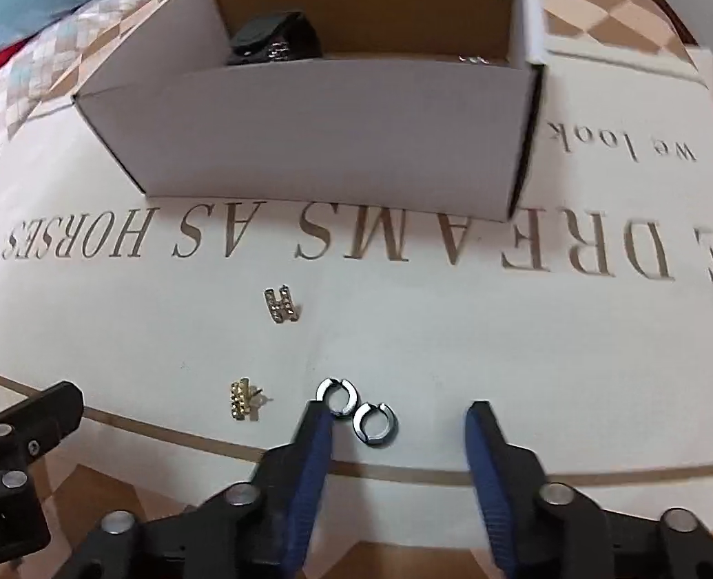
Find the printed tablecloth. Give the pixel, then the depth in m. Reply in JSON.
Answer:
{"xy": [539, 374], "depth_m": 0.126}

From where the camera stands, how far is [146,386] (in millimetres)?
149

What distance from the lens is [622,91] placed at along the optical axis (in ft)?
0.596

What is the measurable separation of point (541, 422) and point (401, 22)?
0.206 m

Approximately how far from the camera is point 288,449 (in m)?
0.097

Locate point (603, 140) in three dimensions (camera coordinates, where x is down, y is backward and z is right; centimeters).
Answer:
(-7.2, -16.7, 11.4)

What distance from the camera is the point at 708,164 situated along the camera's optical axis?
15.2cm

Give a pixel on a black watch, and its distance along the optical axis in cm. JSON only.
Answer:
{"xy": [273, 38], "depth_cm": 15.3}

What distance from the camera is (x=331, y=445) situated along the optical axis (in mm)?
114

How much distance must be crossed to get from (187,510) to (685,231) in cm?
22.3

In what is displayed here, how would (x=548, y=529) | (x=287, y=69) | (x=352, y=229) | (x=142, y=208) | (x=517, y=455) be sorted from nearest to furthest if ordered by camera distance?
(x=548, y=529), (x=517, y=455), (x=287, y=69), (x=352, y=229), (x=142, y=208)

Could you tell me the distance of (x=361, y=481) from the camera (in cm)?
12.1

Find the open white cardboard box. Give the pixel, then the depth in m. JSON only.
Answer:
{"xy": [331, 140], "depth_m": 0.138}

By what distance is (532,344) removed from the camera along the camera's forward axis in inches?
5.18

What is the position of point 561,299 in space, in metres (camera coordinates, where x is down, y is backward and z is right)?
(0.003, -0.137, 0.072)

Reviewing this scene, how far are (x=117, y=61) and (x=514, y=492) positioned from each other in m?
0.217

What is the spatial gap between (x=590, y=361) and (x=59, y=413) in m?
0.185

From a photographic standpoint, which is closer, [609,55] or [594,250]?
[594,250]

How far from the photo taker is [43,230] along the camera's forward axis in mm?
209

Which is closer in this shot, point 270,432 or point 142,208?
point 270,432
